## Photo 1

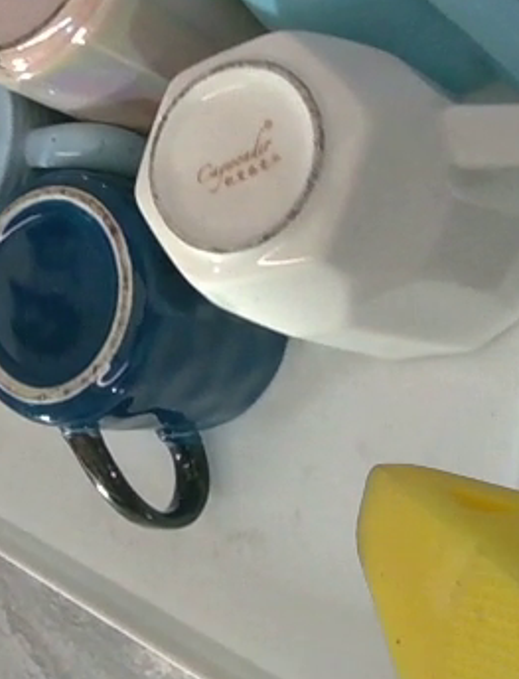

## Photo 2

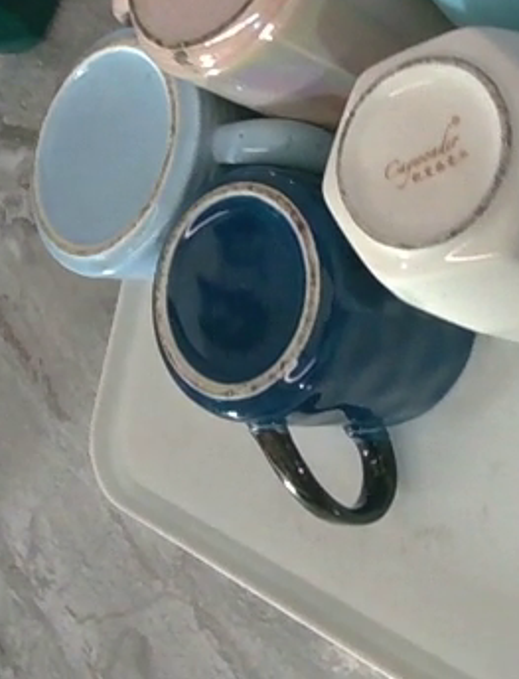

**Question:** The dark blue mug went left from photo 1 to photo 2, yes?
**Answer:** No.

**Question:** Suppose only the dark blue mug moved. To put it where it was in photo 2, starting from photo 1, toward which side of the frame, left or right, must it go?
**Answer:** Right.

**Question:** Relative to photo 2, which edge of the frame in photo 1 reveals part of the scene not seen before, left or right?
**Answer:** Right.

